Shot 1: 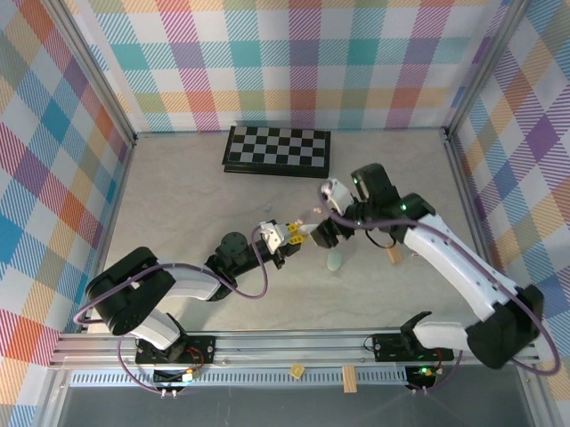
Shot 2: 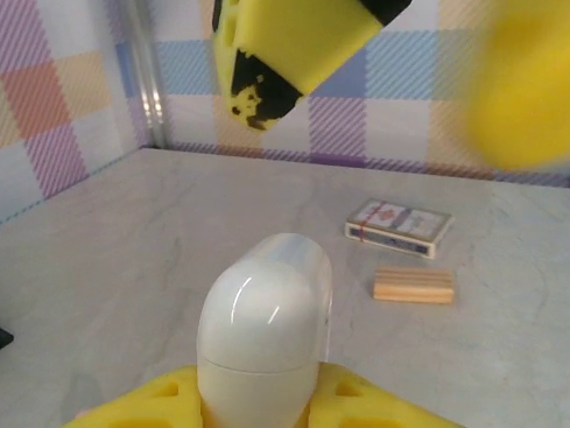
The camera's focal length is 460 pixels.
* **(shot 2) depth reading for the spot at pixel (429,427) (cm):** 6.5
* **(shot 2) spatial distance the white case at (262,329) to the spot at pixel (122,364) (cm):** 29.8
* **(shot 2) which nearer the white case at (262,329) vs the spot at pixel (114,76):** white case at (262,329)
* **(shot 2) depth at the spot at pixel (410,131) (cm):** 66.1
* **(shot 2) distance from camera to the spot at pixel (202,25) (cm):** 72.2
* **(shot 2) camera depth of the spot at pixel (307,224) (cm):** 49.9
